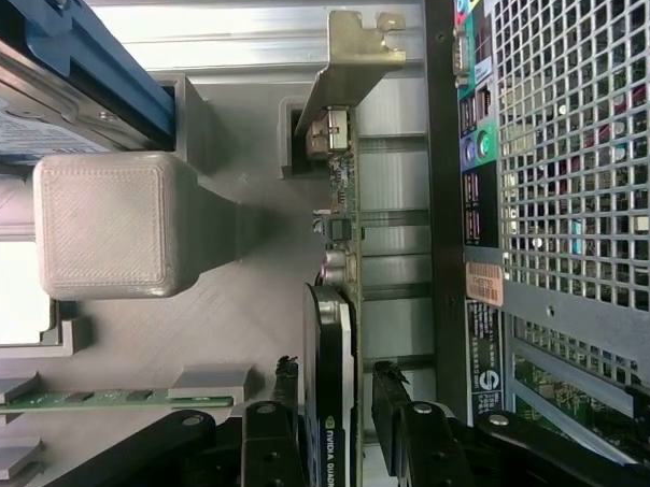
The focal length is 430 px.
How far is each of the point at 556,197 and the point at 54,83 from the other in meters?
0.148

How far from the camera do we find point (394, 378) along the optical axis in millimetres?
138

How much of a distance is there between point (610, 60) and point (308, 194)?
0.141 m

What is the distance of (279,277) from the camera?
22.4 cm

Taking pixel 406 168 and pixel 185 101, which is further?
pixel 406 168

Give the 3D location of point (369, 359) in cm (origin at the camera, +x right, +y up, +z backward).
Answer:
(2.4, -6.4, -23.2)

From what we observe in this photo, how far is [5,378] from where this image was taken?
212 mm

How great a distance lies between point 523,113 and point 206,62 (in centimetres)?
15.9

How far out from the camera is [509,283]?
170 millimetres

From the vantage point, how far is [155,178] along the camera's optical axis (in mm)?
80

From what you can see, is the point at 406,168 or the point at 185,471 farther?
the point at 406,168

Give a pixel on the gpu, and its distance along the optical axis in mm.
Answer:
(329, 405), 148 mm

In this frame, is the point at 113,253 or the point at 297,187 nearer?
the point at 113,253

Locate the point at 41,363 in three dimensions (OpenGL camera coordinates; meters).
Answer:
(-0.147, -0.063, -0.215)

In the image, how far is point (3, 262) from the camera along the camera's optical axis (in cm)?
19.9

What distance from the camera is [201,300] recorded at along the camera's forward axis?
221mm

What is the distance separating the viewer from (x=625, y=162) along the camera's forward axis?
10.7 centimetres

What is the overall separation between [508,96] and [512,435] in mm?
127
